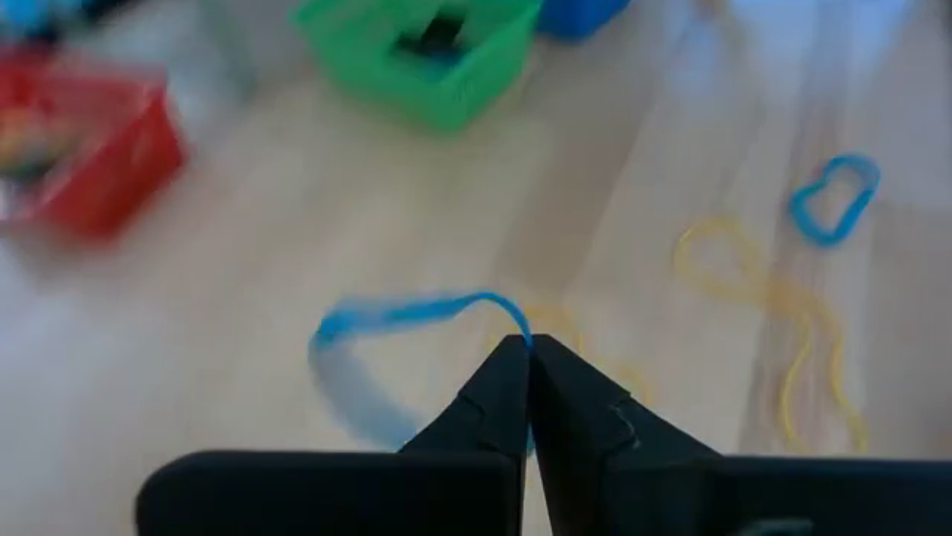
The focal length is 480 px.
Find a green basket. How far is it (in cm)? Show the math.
Pixel: (354, 29)
Edges: (322, 65), (521, 65)
Apparent span = 521 - 322 = 199 px
Actual span: about 14.6 cm
Distance from the camera = focal length * actual span / apparent span = 480 * 14.6 / 199 = 35.2 cm
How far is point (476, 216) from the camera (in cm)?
29.6
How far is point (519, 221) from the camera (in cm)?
29.2
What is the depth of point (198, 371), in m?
0.247
